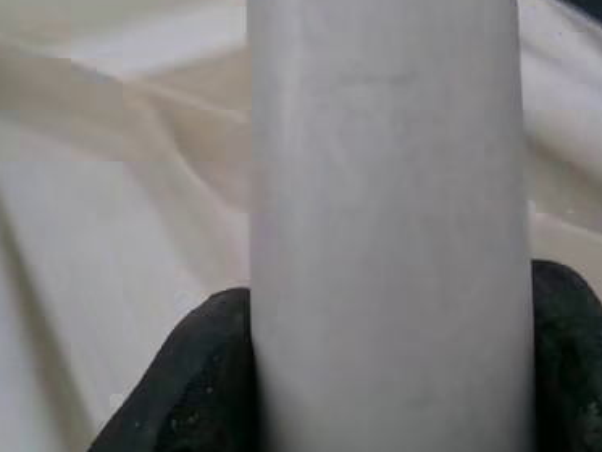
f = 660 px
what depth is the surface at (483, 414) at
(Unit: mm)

66 millimetres

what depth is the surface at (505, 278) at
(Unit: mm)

68 millimetres

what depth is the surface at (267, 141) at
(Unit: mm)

74 millimetres

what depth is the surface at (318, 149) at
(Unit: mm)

69 millimetres

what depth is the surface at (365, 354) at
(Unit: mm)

66 millimetres

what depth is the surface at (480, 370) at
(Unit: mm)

66 millimetres

